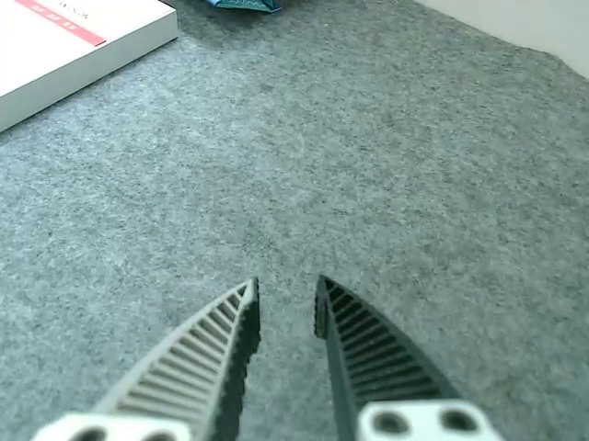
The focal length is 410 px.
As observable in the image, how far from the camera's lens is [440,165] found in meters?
0.277

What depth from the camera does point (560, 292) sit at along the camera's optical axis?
0.228 metres

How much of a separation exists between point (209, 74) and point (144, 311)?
0.186m

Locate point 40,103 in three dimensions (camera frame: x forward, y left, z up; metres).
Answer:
(0.257, 0.156, 0.073)

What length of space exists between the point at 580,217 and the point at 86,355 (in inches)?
11.47

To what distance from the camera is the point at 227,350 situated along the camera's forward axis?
0.097 metres

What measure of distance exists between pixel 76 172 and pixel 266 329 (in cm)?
14.1

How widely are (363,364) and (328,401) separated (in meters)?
0.093

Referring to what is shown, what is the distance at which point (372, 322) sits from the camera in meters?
0.110

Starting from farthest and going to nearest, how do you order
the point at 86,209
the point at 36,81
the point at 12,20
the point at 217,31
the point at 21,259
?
the point at 217,31
the point at 12,20
the point at 36,81
the point at 86,209
the point at 21,259

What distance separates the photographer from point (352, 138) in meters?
0.282

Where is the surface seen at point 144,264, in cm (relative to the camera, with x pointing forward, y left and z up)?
(20.6, 7.3, -2.1)

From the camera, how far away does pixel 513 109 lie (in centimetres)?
32.9

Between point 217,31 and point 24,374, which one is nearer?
point 24,374

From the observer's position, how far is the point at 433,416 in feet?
0.248

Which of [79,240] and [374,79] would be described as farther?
[374,79]

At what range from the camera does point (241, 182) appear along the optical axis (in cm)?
24.6
